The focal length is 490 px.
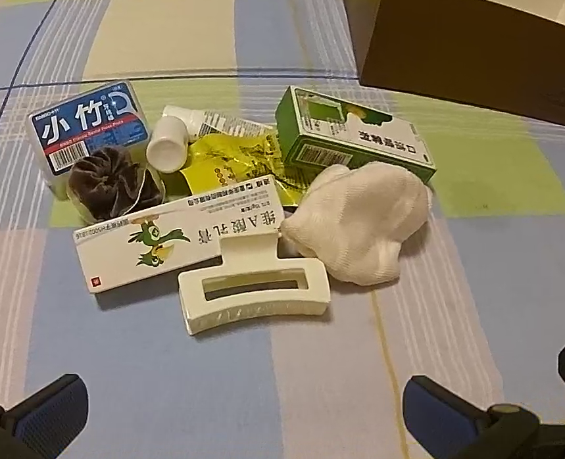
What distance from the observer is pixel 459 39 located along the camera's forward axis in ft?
1.326

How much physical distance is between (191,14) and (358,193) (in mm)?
333

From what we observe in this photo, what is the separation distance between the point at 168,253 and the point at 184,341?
53 mm

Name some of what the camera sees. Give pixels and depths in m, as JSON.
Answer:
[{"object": "white ointment box", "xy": [179, 242], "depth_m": 0.284}, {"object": "crumpled white cloth", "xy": [358, 222], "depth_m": 0.301}]

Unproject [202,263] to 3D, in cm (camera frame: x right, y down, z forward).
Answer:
(-4.9, 2.1, 29.8)

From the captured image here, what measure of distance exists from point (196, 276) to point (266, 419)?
9.1 centimetres

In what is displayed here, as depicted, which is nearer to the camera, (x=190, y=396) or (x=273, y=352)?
(x=190, y=396)

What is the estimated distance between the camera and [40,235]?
0.314 meters

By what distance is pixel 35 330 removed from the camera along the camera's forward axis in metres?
0.272

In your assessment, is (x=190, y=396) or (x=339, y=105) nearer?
(x=190, y=396)

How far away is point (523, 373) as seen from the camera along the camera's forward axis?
11.69 inches

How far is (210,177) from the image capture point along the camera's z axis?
1.074 feet

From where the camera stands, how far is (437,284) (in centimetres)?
33.1

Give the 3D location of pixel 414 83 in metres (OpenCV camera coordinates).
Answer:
(0.129, -0.142, 0.453)

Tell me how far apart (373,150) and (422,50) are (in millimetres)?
151

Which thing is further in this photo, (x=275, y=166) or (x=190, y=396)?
(x=275, y=166)

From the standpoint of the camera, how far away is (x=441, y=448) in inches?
4.37

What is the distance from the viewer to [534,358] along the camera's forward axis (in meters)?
0.305
